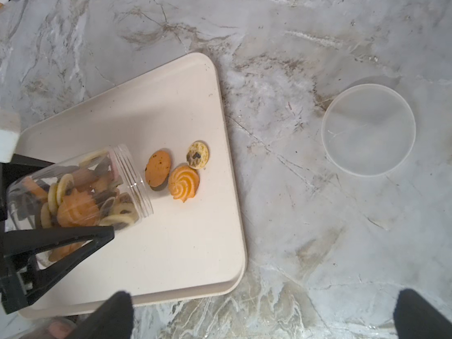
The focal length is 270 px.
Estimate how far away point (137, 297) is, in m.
0.340
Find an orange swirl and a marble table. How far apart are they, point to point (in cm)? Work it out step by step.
Orange swirl: pixel (184, 182), depth ≈ 32.0 cm
Marble table: pixel (303, 12), depth ≈ 31.4 cm
Offset in the image plane ≈ 22.9 cm
Depth offset = 32.0 - 31.4 = 0.6 cm
Distance = sqrt(offset in the image plane^2 + depth offset^2) = sqrt(22.9^2 + 0.6^2) = 22.9 cm
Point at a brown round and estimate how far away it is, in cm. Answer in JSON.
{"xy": [157, 168], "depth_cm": 34.3}
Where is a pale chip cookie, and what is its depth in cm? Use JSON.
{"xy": [197, 154], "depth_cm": 33.1}
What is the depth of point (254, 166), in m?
0.308
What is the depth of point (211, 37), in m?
0.353
